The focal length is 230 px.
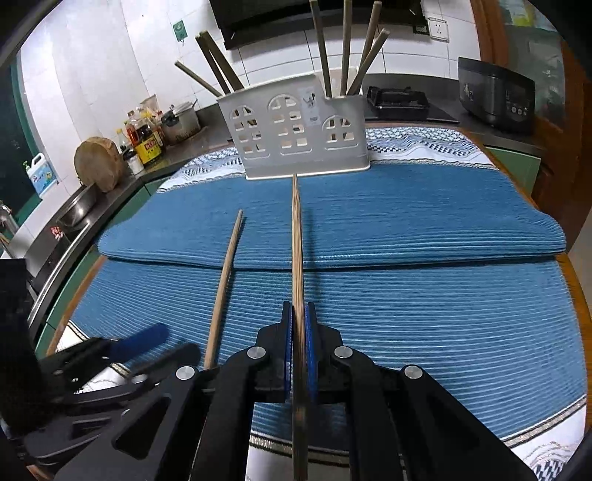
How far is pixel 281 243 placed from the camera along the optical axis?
0.22 m

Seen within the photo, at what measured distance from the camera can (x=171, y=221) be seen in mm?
318

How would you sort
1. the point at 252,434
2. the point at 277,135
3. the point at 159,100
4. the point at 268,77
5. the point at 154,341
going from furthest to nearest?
the point at 159,100
the point at 268,77
the point at 277,135
the point at 154,341
the point at 252,434

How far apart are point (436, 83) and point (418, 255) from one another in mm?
1073

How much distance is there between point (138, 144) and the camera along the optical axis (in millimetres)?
778

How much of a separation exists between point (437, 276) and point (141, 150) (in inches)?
45.14

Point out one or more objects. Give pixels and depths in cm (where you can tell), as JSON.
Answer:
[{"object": "wooden chopstick", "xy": [296, 241]}, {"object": "stove", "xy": [400, 99], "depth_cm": 60.9}, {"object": "white utensil holder", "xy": [296, 129], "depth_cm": 26.4}, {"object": "pot", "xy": [177, 122], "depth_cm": 87.5}]

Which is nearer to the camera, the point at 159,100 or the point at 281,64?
the point at 281,64

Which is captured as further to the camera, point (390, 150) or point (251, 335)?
point (390, 150)

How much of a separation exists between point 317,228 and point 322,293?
7.3 centimetres

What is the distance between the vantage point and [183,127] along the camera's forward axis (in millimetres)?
917

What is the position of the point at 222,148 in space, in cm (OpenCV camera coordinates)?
(-20.6, -29.5, 57.9)

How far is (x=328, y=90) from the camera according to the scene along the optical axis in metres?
0.22

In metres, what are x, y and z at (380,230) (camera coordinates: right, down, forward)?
(0.081, -0.020, 0.203)

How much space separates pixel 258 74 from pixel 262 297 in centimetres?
112.8

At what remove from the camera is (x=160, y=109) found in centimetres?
100.6

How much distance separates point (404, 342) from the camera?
0.14 meters

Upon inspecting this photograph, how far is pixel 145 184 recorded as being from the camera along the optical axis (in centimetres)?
79.6
